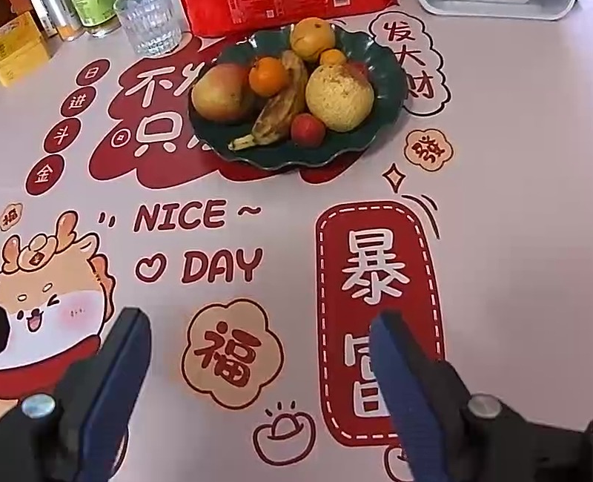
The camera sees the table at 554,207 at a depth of 14.8 inches.
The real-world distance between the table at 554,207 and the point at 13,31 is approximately 34.7 inches.
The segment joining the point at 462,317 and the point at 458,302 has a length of 0.5 inches.
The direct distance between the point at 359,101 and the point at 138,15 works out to 13.7 inches.
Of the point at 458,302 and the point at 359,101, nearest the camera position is the point at 458,302.
